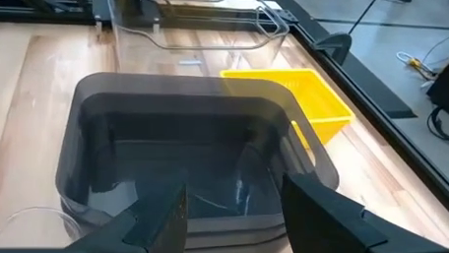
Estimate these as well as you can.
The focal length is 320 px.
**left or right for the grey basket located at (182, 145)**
Left

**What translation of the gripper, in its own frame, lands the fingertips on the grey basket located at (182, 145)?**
Left 4.0 centimeters, then down 8.8 centimeters, then forward 22.7 centimeters

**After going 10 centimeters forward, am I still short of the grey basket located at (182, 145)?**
Yep

